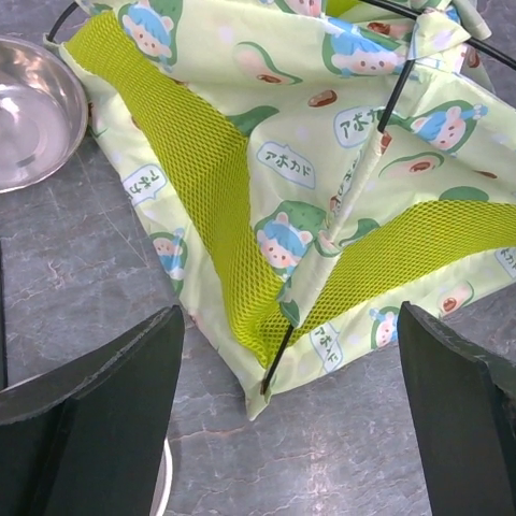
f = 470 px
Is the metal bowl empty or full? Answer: The metal bowl looks empty.
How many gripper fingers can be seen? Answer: Two gripper fingers can be seen.
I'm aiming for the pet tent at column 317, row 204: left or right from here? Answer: That's right.
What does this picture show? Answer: Two dark gripper fingers reach toward pale green cartoon-print fabric with lime mesh and black rods, on a grey marbled floor beside a shiny metal bowl.
